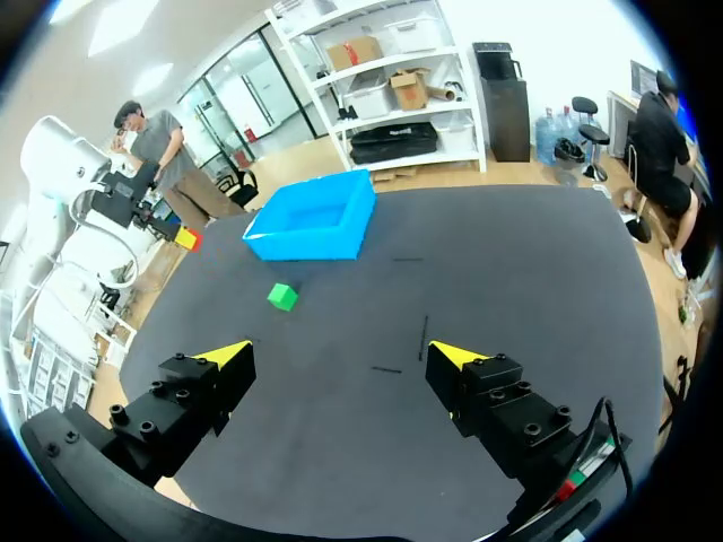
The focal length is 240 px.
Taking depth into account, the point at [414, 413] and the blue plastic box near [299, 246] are 305mm apart.
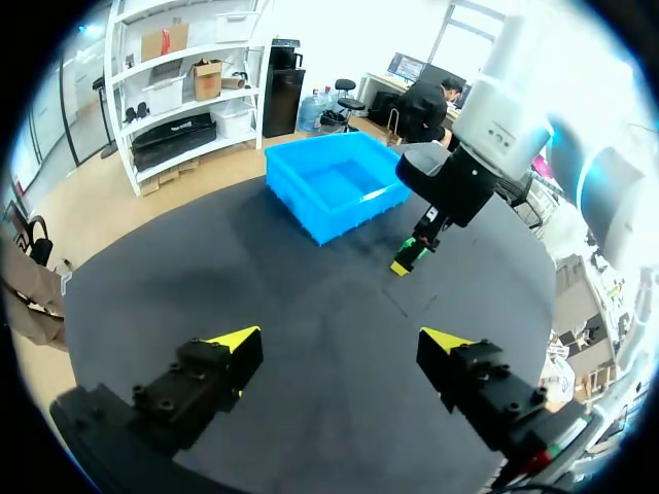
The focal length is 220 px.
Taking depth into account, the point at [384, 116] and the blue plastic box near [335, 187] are 2681mm apart.
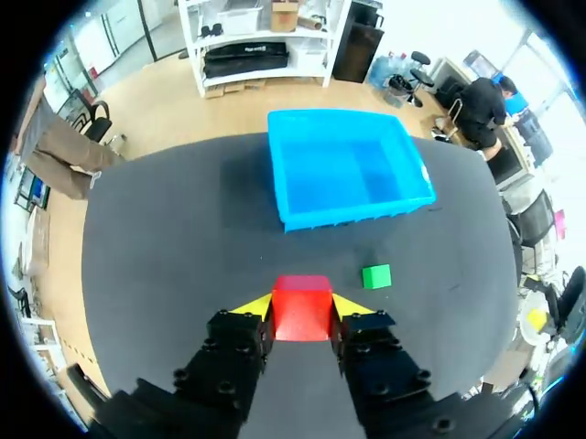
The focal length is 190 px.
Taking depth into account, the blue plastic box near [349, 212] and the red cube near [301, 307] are 135mm apart.
